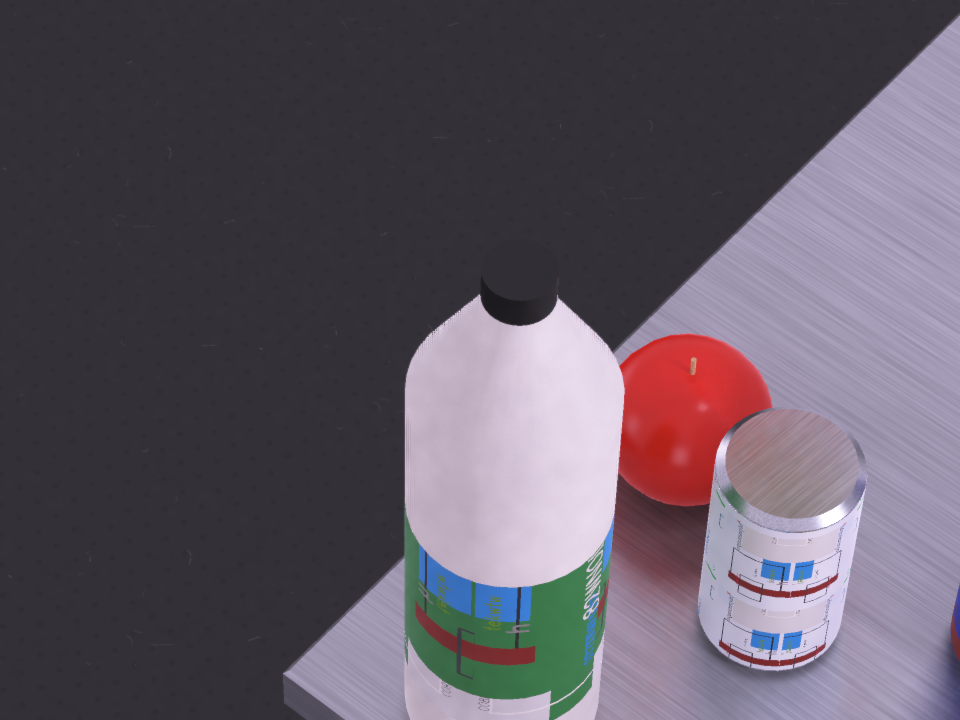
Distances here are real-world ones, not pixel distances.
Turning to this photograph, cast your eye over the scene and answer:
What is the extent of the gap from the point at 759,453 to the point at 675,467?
8.7cm

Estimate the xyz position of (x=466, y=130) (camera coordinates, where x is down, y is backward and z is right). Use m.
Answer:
(-0.190, -2.979, -0.011)

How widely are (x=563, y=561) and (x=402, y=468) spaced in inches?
51.44

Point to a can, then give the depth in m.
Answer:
[780,537], 1.546 m

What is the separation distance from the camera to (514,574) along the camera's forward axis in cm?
147.1

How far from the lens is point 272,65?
9.900 feet

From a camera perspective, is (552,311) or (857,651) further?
(857,651)

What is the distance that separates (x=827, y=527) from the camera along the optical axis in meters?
1.545

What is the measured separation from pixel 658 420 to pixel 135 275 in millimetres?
1298

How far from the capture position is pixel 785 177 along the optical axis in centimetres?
295.5

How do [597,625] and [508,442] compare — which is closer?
[508,442]

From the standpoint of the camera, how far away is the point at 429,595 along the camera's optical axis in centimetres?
151.1

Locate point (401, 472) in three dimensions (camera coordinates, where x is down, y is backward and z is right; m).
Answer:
(0.087, -2.774, -0.060)

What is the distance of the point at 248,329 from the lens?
112.33 inches

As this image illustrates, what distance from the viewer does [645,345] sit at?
1671 millimetres

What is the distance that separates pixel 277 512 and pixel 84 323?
0.239 m

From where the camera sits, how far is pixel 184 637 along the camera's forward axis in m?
2.682
